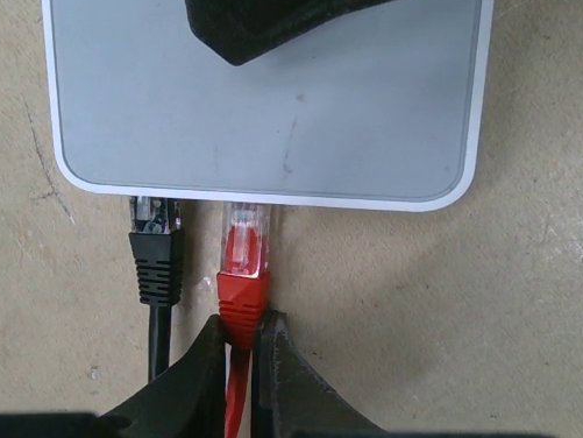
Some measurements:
For this image, determine the depth of the white switch at x=265, y=106. In centimetres, please. approximately 11.5cm
How far is the black plug at x=156, y=246 to the red plug at x=246, y=252, in centimetres? approximately 2.5cm
How far does point x=62, y=322 lie from the point of view of this shot, in centimetres? approximately 16.5cm
Estimate, in the real 3D scene, the distance from the white switch at x=265, y=106 to point x=530, y=18. In centimetres, please. approximately 6.7cm
From this vantage point, how far off is the black plug at x=156, y=246, in centimetres? approximately 13.7cm
Tell me how far into the scene the red plug at x=246, y=252 sits, measured from the camera. In centimetres, please. approximately 13.3cm
